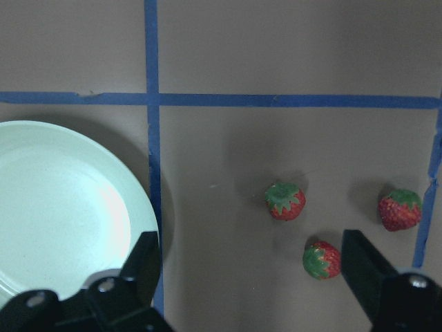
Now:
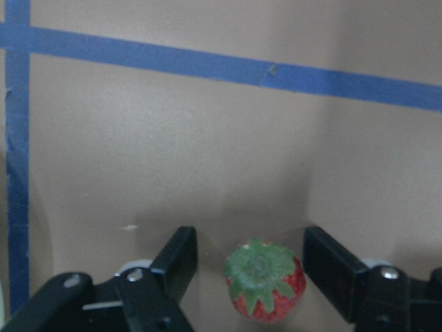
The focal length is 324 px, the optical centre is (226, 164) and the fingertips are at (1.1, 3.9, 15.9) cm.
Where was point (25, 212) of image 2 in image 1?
[159, 185]
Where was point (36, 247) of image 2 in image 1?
[165, 204]
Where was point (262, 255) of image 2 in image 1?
[282, 187]
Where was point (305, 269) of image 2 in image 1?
[305, 193]
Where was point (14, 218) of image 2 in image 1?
[153, 189]
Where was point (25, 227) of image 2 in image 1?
[159, 193]
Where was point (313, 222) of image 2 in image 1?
[306, 171]
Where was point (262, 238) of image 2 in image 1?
[281, 182]
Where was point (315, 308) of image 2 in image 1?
[313, 218]
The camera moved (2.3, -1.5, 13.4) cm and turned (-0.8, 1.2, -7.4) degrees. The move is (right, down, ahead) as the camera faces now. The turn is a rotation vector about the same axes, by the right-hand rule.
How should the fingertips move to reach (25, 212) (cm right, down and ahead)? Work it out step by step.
In image 1: (159, 185)
Lens distortion: small
Corrected for the turn = (159, 185) rotated by (0.8, -1.2, 7.4) degrees = (150, 171)
Parallax in x = 150 - 25 = 125 px
Pixels from centre = 150 - 226 = -76 px
Depth = (focal length · move right - pixels from centre · move ahead) / parallax = (324 · 2.3 - (-76) · 13.4) / 125 = (745.2 - (-1018.4)) / 125 = 1763.6 / 125 = 14.1 cm
Right of the camera = (x - centre x) · depth / focal length = (25 - 226) · 14.1 / 324 = -8.7 cm
Down from the camera = (y - centre y) · depth / focal length = (212 - 164) · 14.1 / 324 = 2.1 cm
Offset = (right, down, depth) - fingertips = (-8.7, 2.1, 14.1) - (1.1, 3.9, 15.9) = (-9.8, -1.8, -1.8) cm
Would closing now pinch that exact spot? no
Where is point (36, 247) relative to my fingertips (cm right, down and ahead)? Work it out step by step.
In image 1: (165, 204)
Lens distortion: small
Corrected for the turn = (165, 204) rotated by (0.8, -1.2, 7.4) degrees = (154, 191)
Parallax in x = 154 - 36 = 118 px
Pixels from centre = 154 - 226 = -72 px
Depth = (focal length · move right - pixels from centre · move ahead) / parallax = (324 · 2.3 - (-72) · 13.4) / 118 = (745.2 - (-964.8)) / 118 = 1710 / 118 = 14.5 cm
Right of the camera = (x - centre x) · depth / focal length = (36 - 226) · 14.5 / 324 = -8.5 cm
Down from the camera = (y - centre y) · depth / focal length = (247 - 164) · 14.5 / 324 = 3.7 cm
Offset = (right, down, depth) - fingertips = (-8.5, 3.7, 14.5) - (1.1, 3.9, 15.9) = (-9.6, -0.2, -1.4) cm
Would closing now pinch that exact spot? no
